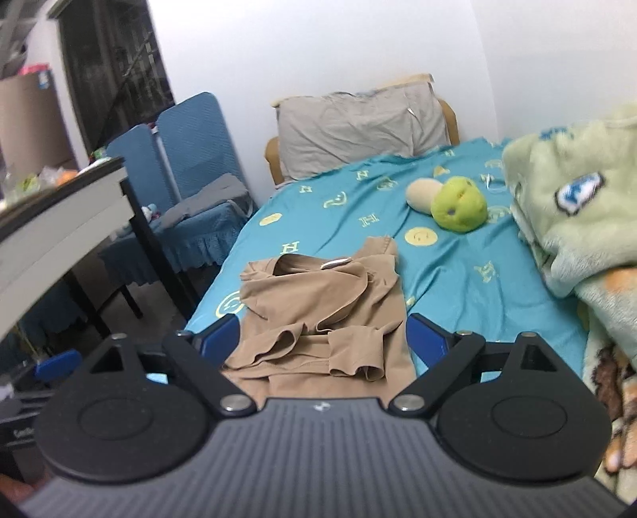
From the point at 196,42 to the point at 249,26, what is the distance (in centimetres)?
29.7

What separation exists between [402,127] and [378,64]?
1.222 ft

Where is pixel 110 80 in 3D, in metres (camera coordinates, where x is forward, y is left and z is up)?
(1.294, 1.359, 1.069)

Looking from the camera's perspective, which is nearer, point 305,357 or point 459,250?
point 305,357

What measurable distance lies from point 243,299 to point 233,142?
1132 mm

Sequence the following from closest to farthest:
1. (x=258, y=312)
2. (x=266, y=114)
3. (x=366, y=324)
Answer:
(x=366, y=324), (x=258, y=312), (x=266, y=114)

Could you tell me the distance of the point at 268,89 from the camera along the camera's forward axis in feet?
4.061

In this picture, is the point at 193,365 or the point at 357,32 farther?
the point at 357,32

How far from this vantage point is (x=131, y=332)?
127.6 cm

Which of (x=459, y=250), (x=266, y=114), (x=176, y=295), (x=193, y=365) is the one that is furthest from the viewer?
(x=266, y=114)

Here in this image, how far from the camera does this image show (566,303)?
31.5 cm

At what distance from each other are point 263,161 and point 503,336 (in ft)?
4.350

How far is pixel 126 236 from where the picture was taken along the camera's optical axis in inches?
47.32

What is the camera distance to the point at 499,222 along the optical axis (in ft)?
1.718

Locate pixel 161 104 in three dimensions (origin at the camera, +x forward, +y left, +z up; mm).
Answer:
(1358, 919, 814)

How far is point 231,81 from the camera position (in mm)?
1231

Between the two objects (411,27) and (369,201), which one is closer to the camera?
(369,201)

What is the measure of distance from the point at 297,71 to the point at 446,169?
0.820m

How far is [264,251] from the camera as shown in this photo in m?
0.713

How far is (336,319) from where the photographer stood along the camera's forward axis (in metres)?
0.387

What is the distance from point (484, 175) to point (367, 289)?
59.3cm

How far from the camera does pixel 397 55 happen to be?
1103mm

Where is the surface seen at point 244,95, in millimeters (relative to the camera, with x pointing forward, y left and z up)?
(1260, 381, 735)
